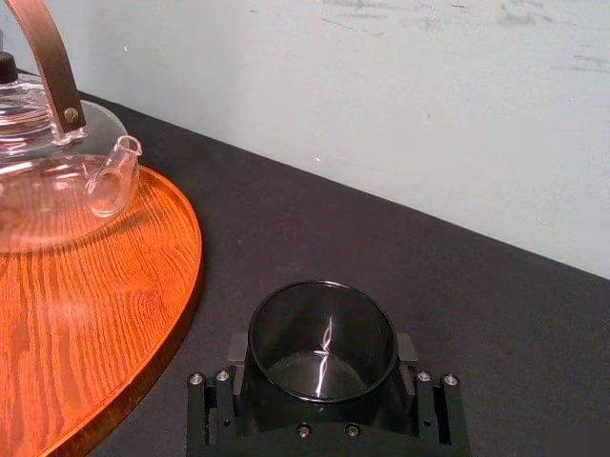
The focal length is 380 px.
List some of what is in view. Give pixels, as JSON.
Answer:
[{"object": "dark smoky glass", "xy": [323, 337]}]

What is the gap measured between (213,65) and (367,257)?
0.28 metres

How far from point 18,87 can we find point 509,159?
1.208 ft

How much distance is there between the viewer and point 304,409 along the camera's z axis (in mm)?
155

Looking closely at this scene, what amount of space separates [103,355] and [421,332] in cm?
19.4

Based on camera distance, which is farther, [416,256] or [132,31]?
[132,31]

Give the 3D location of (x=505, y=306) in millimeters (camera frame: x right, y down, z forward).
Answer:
(144, 52, 271)

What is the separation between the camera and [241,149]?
0.45 m

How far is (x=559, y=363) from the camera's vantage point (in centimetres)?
23.4

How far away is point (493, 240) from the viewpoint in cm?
33.5

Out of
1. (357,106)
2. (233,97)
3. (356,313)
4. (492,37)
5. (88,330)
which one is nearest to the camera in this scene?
(356,313)

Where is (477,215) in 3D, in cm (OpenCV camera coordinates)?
(15.6, -1.7, 34.1)

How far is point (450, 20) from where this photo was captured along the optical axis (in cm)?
27.5

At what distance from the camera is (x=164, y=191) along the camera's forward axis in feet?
1.13

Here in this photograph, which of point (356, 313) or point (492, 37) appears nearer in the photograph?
point (356, 313)

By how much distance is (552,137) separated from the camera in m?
0.28

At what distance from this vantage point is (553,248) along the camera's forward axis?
1.044ft

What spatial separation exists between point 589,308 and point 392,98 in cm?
22.6
